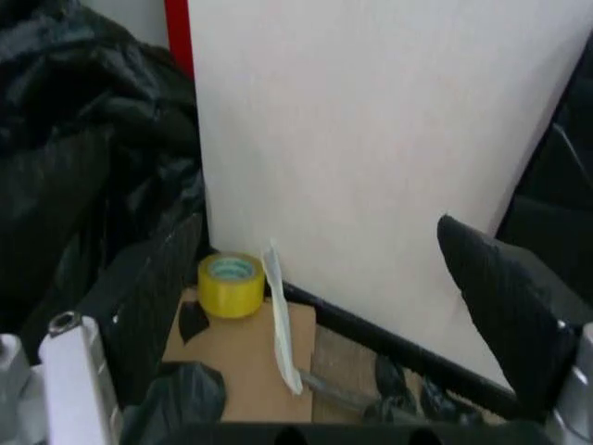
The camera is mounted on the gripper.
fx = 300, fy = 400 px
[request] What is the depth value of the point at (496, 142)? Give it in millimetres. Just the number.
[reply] 348
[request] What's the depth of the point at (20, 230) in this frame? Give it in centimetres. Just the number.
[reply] 30.2
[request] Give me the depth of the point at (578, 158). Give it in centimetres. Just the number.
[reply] 29.7
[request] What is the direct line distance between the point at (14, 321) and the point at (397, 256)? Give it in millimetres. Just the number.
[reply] 486
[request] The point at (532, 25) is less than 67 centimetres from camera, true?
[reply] yes
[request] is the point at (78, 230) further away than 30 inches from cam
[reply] no
